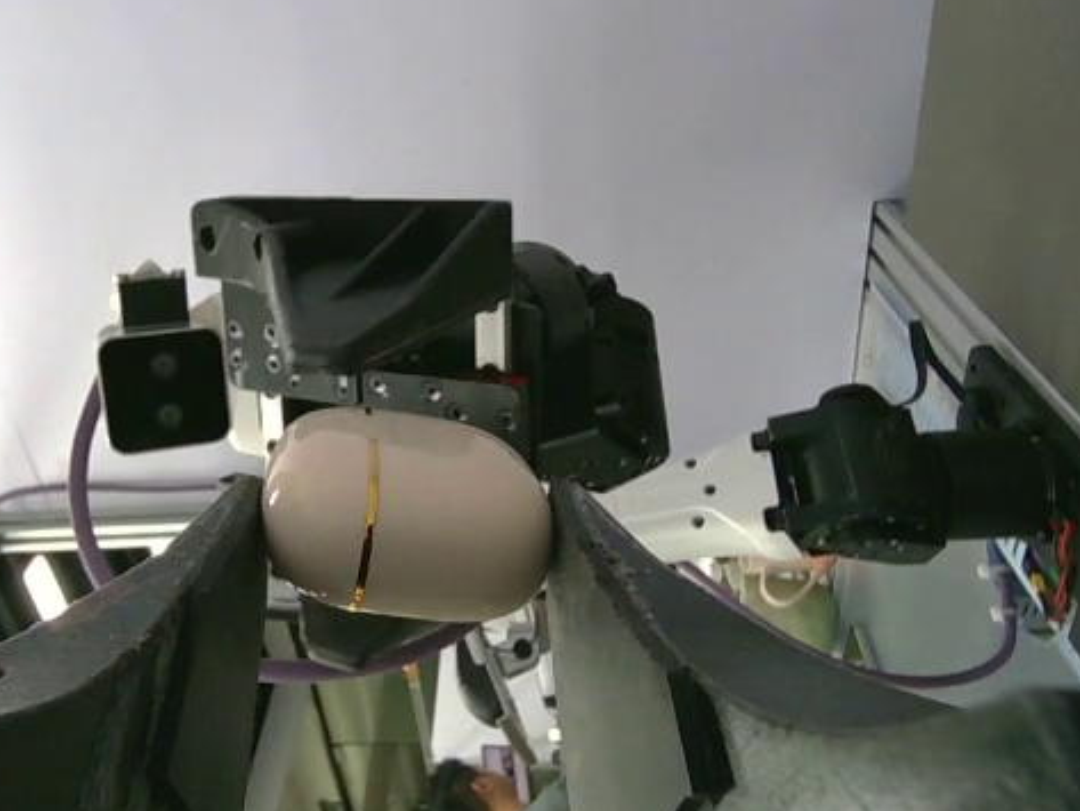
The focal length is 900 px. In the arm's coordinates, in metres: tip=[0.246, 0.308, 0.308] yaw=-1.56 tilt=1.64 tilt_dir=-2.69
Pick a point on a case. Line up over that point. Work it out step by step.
Case: pixel (405, 515)
Where the gripper would land: right of the image
Offset right in the image ≈ -0.017 m
Offset up in the image ≈ 0.005 m
Image right, in the arm's axes = (cos(yaw), sin(yaw)) = (cos(-1.56), sin(-1.56)) = (0.011, -1.000)
Image up, in the arm's axes = (-sin(yaw), cos(yaw)) = (1.000, 0.011)
Move = offset right × image right + offset up × image up = -0.017 × (0.011, -1.000) + 0.005 × (1.000, 0.011) = (0.005, 0.017) m
Target = tip + move = (0.246, 0.308) + (0.005, 0.017) = (0.251, 0.325) m
Length of the move = √(0.005² + 0.017²) = 0.018 m
Lined up before moving (within 0.02 m)? 0.018 < 0.02, so yes
